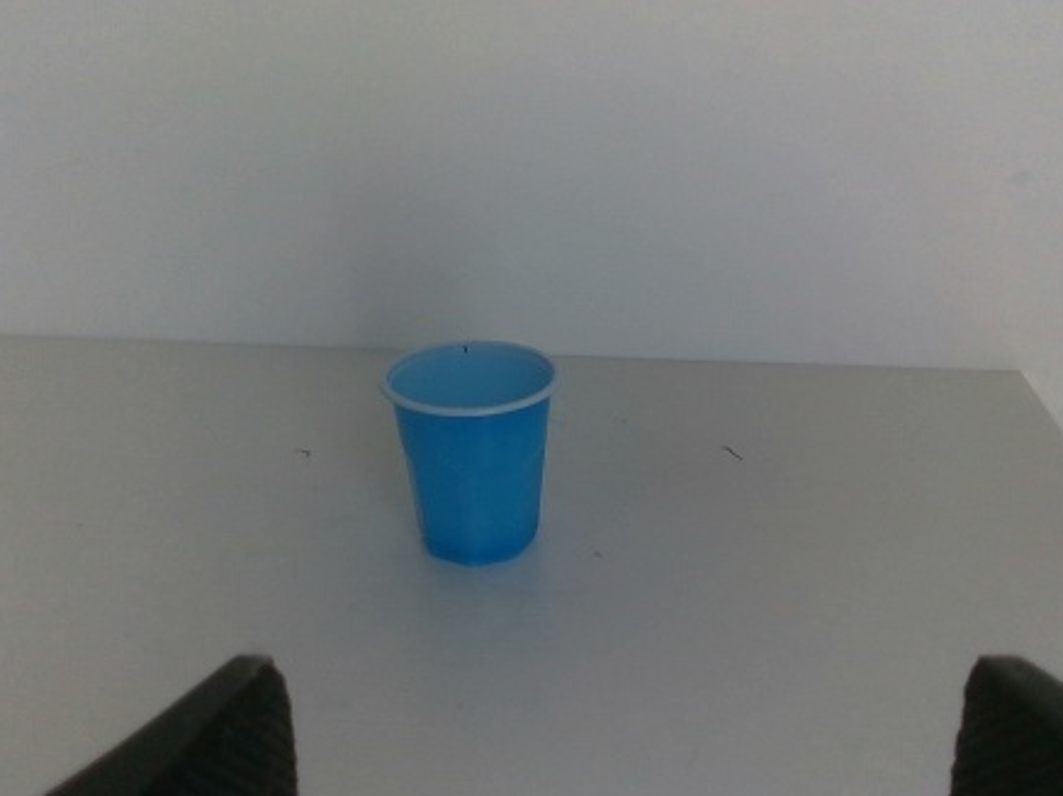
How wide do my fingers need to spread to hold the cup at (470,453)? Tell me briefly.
The real width of the cup at (470,453) is roughly 5.5 centimeters.

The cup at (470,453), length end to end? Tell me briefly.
The length of the cup at (470,453) is about 9.2 centimeters.

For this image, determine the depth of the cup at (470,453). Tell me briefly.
The distance from the camera to the cup at (470,453) is 41.4 centimeters.

